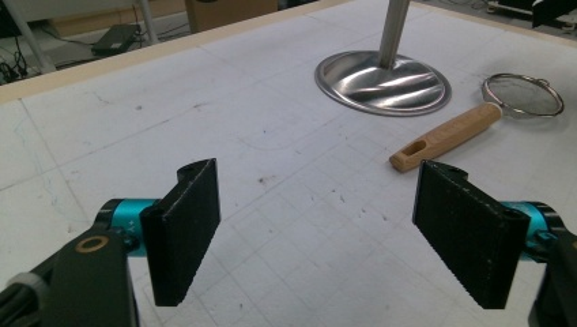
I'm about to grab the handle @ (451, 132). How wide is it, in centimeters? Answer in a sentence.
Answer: Measured across, the handle @ (451, 132) comes to 2.1 cm.
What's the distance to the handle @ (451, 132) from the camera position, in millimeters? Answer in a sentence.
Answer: The handle @ (451, 132) has a depth from the camera of 238 mm.
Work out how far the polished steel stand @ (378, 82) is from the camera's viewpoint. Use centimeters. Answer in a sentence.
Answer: The distance between the lens and the polished steel stand @ (378, 82) is 31.6 cm.
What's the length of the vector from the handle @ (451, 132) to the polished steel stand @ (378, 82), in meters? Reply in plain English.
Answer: Straight-line distance, the handle @ (451, 132) to the polished steel stand @ (378, 82): 0.105 m.
